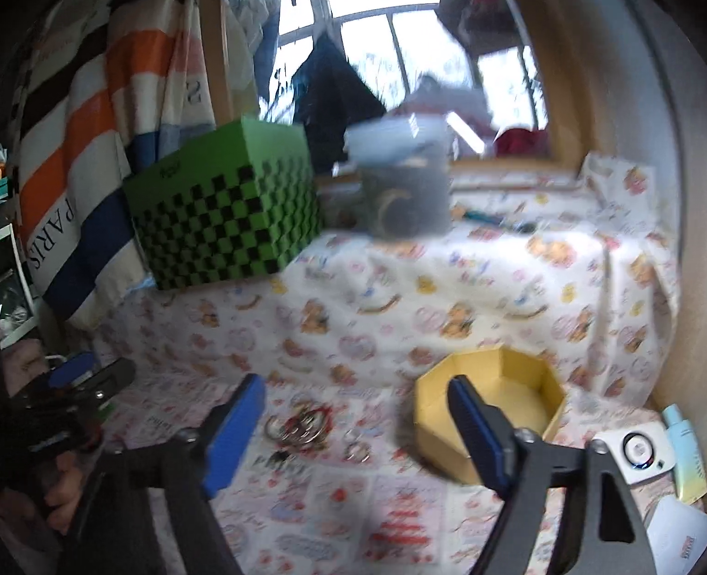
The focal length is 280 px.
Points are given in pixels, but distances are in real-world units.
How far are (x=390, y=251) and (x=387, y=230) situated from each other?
0.025 m

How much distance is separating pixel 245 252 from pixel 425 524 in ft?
0.821

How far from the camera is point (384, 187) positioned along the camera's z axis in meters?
0.222

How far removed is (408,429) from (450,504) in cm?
8.4

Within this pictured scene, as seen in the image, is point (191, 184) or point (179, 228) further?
point (179, 228)

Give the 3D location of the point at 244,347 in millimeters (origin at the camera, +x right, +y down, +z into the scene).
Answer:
(-126, 68, 303)

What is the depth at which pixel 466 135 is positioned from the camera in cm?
34.2

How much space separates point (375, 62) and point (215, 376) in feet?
2.172

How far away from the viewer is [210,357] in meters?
0.325

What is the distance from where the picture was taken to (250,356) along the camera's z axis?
1.014 feet

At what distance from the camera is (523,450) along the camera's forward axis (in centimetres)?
5.9

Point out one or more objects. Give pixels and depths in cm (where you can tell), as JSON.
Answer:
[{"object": "lidded plastic tub", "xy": [403, 189], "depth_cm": 21.7}, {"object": "tube", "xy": [686, 447]}, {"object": "yellow octagonal box", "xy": [520, 402], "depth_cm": 20.6}]

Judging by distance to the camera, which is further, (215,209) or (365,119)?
(365,119)

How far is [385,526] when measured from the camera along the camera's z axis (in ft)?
0.458

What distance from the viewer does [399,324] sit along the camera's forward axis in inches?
9.86

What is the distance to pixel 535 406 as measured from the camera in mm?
193

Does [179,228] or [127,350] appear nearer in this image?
[179,228]

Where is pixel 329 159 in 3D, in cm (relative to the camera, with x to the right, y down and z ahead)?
(-5.5, -29.5, 60.1)
